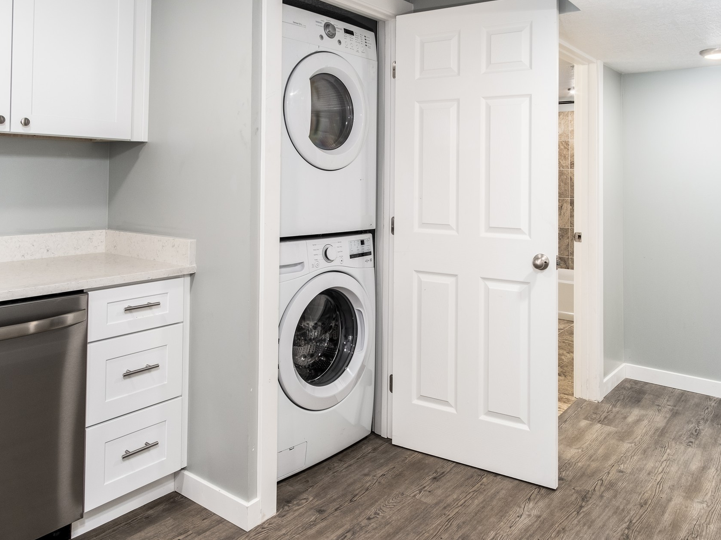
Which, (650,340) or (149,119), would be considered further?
(650,340)

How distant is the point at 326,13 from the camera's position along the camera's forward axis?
97.5 inches

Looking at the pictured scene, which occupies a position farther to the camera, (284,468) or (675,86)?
(675,86)

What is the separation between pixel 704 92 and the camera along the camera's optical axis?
3.38m

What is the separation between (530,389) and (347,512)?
880 mm

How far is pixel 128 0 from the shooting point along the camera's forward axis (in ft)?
7.57

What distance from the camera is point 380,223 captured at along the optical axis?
9.07ft

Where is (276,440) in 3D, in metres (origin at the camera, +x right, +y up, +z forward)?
(-0.32, -0.65, 2.22)

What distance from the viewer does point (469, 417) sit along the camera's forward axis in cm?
253

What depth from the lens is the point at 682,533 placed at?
2.07 m

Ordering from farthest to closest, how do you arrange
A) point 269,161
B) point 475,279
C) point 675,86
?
point 675,86
point 475,279
point 269,161

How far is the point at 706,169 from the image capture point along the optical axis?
11.2 feet

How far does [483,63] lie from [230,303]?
1402mm

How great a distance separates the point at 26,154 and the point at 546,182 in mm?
2079

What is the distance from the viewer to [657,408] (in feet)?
10.8

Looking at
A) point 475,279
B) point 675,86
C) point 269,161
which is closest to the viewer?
point 269,161

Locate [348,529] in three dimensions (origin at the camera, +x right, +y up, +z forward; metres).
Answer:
(-0.04, -0.94, 2.09)

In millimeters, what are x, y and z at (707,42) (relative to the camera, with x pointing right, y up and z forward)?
(1687, 1106, 2809)

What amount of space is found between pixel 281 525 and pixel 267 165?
1299 mm

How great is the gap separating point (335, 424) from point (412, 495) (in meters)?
0.49

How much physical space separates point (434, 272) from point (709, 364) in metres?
2.09

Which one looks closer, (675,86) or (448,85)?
(448,85)

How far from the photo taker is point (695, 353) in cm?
354
